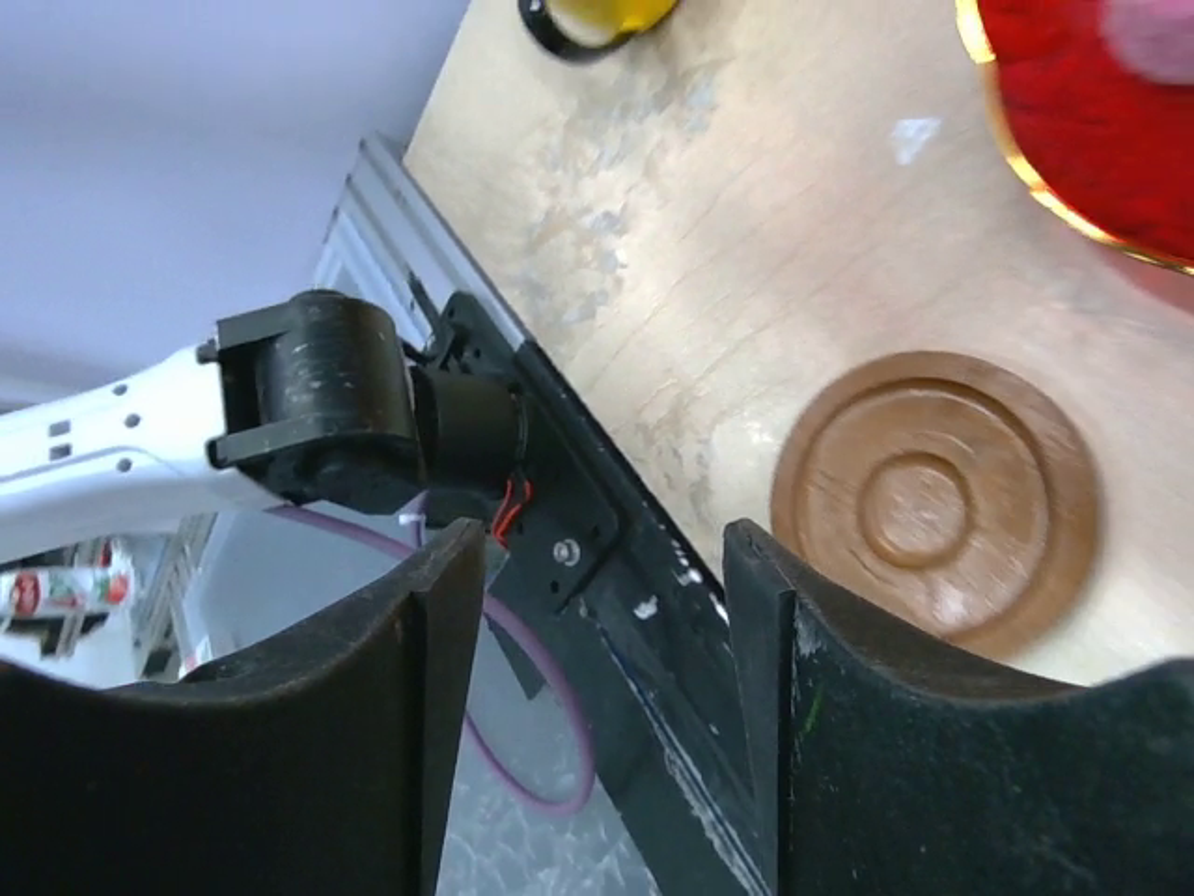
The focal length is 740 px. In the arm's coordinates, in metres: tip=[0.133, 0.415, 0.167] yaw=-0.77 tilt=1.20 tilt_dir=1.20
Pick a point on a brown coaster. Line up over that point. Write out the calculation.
Brown coaster: at (935, 486)
Where the gripper would land: (906, 544)
Gap right in the picture ~ 0.012 m
Gap up in the picture ~ 0.020 m
Picture right, in the arm's axes = (cos(yaw), sin(yaw)) = (cos(-0.77), sin(-0.77)) = (0.718, -0.696)
Picture up, in the arm's axes = (-sin(yaw), cos(yaw)) = (0.696, 0.718)
Move = gap right * picture right + gap up * picture up = 0.012 * (0.718, -0.696) + 0.020 * (0.696, 0.718) = (0.023, 0.006) m
New position = tip + move = (0.133, 0.415) + (0.023, 0.006) = (0.156, 0.421) m
Length of the move = sqrt(0.023**2 + 0.006**2) = 0.024 m
Lined up before moving (within 0.02 m)? 0.024 >= 0.02, so no
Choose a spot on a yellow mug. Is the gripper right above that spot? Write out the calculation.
Yellow mug: at (579, 28)
Where the gripper would land: (906, 544)
Gap right in the picture ~ -0.121 m
Gap up in the picture ~ 0.241 m
Picture right, in the arm's axes = (cos(yaw), sin(yaw)) = (cos(-0.77), sin(-0.77)) = (0.718, -0.696)
Picture up, in the arm's axes = (-sin(yaw), cos(yaw)) = (0.696, 0.718)
Move = gap right * picture right + gap up * picture up = -0.121 * (0.718, -0.696) + 0.241 * (0.696, 0.718) = (0.081, 0.257) m
New position = tip + move = (0.133, 0.415) + (0.081, 0.257) = (0.214, 0.672) m
Length of the move = sqrt(0.081**2 + 0.257**2) = 0.269 m
Lined up (within 0.02 m)? 0.269 >= 0.02, so no
